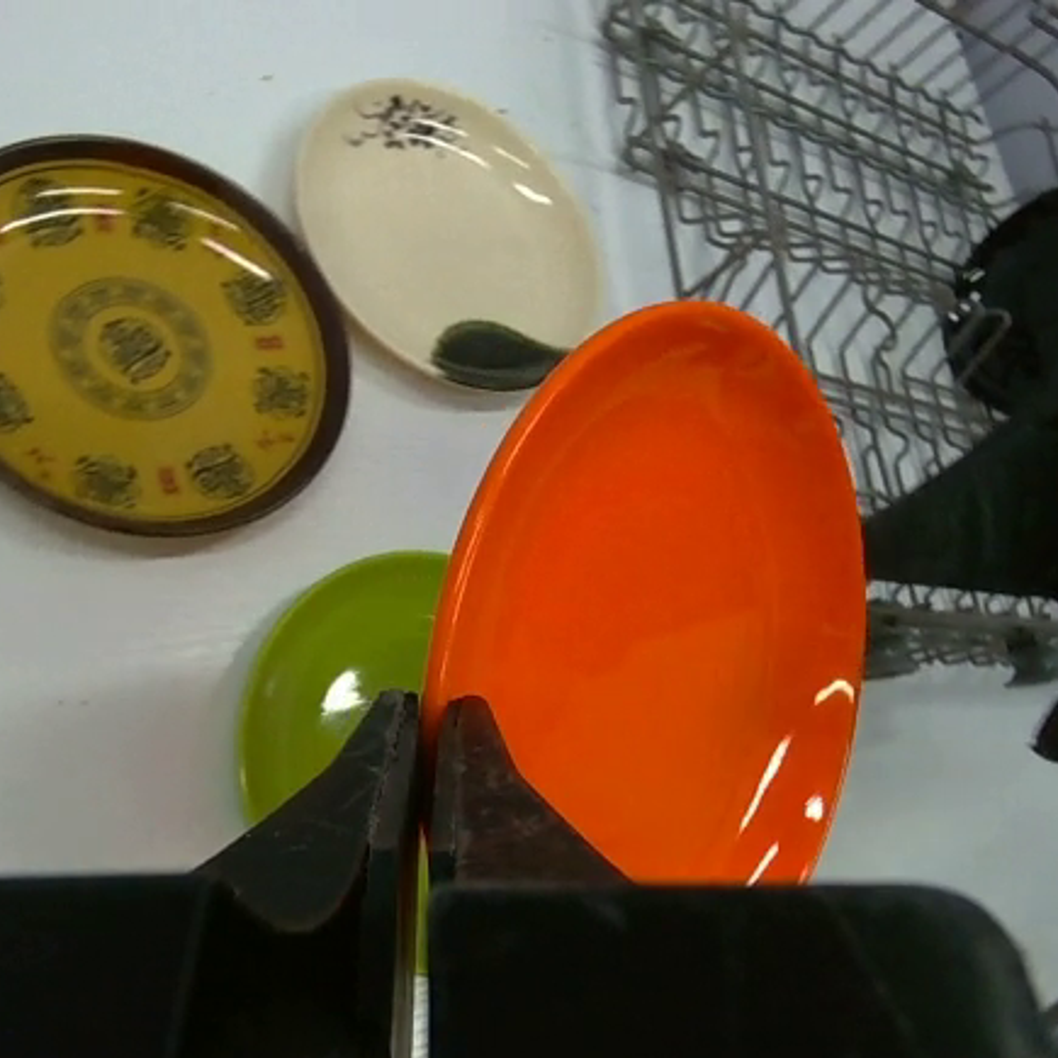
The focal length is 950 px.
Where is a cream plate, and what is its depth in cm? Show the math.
Pixel: (436, 220)
Opposite edges: (338, 96), (526, 337)
Span in the image = sqrt((526 - 338)**2 + (337 - 96)**2) = 306 px
Physical span ~ 12.7 cm
Depth = focal length * physical span / span in the image = 950 * 12.7 / 306 = 39.4 cm
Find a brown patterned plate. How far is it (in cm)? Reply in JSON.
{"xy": [122, 334], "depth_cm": 32.9}
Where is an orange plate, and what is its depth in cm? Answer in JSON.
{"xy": [653, 609], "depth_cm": 19.5}
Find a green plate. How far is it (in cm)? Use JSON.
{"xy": [351, 643], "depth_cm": 34.0}
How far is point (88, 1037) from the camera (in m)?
0.031
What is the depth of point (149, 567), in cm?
31.6
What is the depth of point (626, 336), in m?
0.155
